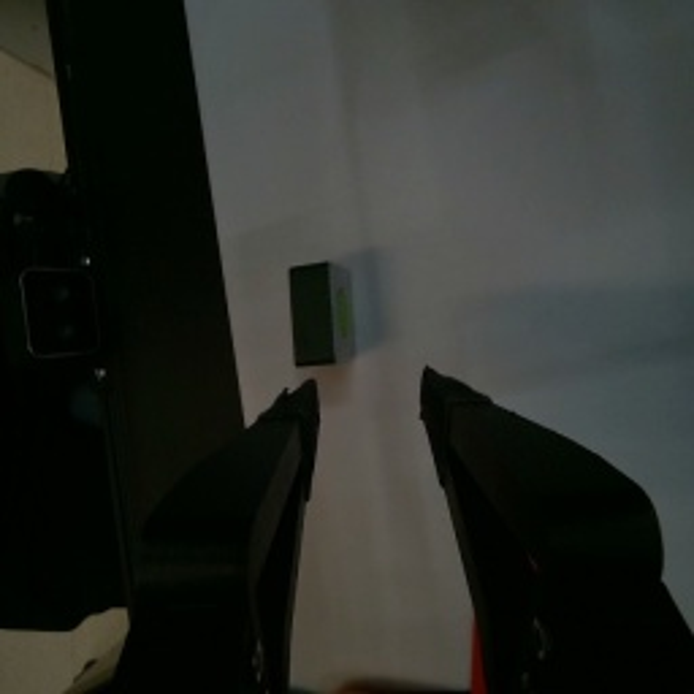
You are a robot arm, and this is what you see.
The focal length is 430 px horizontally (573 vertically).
camera-to-surface at (329, 93) distance:
23 centimetres
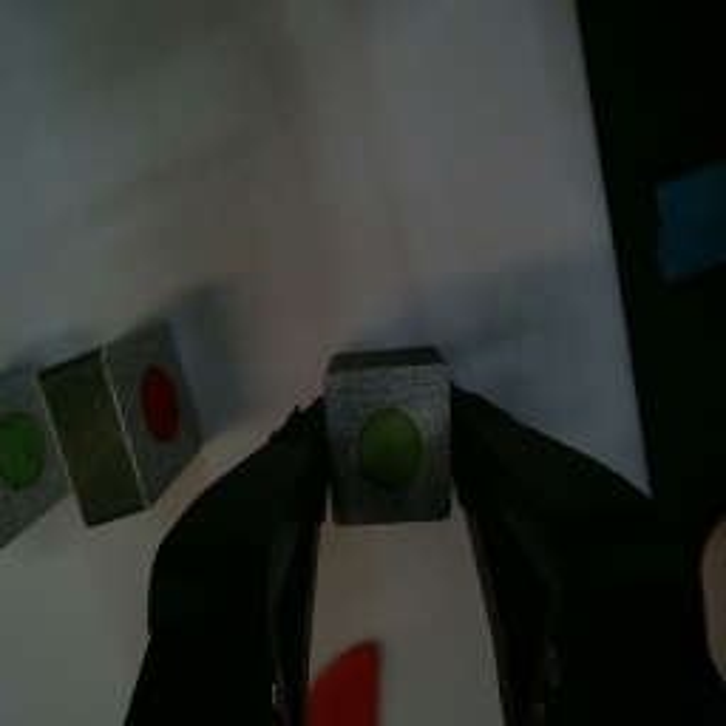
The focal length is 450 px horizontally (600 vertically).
camera-to-surface at (503, 667) distance:
10 centimetres
